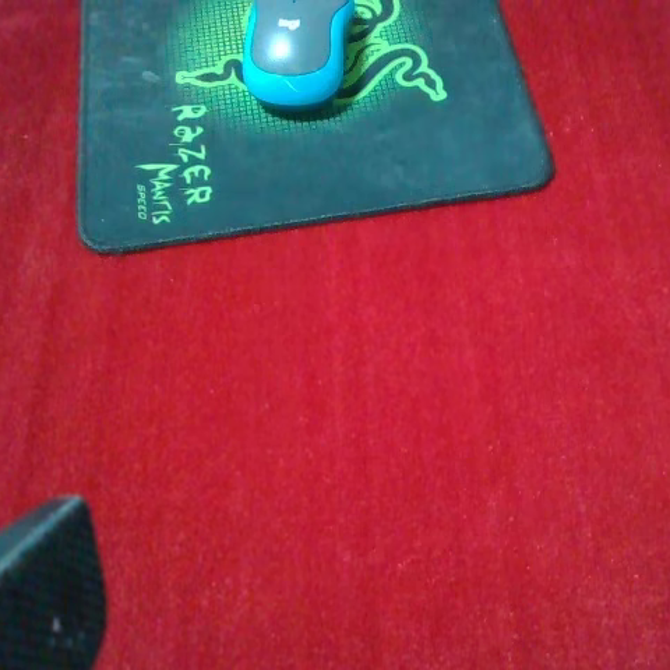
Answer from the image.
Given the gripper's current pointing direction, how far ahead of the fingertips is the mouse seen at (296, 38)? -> 37.5 cm
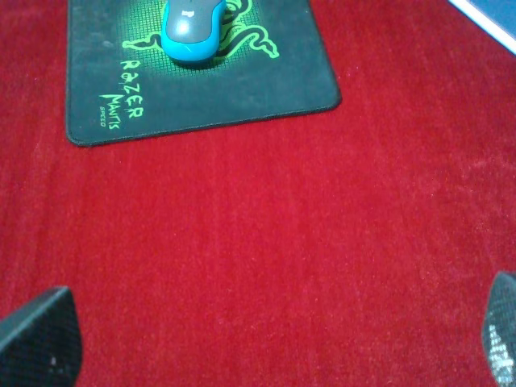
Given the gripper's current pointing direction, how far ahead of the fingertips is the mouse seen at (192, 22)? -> 37.5 cm
